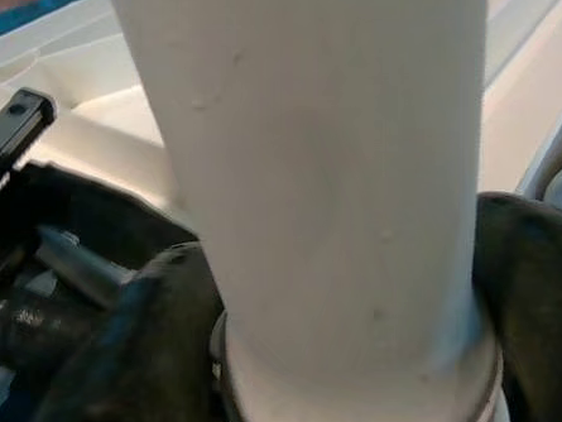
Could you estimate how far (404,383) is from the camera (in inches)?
2.61

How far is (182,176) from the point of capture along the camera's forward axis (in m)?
0.059

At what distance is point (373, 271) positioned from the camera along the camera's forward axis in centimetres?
5.8

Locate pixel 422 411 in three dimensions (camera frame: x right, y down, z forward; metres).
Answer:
(0.019, 0.026, 0.068)

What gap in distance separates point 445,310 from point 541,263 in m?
0.014

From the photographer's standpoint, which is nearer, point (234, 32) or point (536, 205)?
point (234, 32)

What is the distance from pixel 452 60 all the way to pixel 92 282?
0.119 metres

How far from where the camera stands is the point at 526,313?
0.064 metres

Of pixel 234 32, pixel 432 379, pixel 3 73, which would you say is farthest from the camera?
pixel 3 73

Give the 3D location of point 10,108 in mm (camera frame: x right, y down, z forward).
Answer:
(-75, -29, 142)

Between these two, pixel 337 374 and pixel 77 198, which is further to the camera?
pixel 77 198

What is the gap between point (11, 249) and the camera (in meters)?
0.141

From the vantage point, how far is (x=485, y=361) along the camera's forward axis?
0.230 ft

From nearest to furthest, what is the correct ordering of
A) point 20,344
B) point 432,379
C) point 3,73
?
1. point 432,379
2. point 20,344
3. point 3,73

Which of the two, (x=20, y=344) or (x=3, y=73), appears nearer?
(x=20, y=344)

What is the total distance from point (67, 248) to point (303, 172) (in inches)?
4.50

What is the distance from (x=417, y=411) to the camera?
0.223 ft

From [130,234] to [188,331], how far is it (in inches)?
3.21

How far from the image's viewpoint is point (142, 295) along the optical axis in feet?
0.230

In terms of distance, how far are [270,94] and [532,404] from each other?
0.049 m

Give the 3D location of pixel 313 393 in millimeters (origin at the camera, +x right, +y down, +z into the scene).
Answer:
(4, 24, 68)

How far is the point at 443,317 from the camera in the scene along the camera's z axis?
0.065 metres
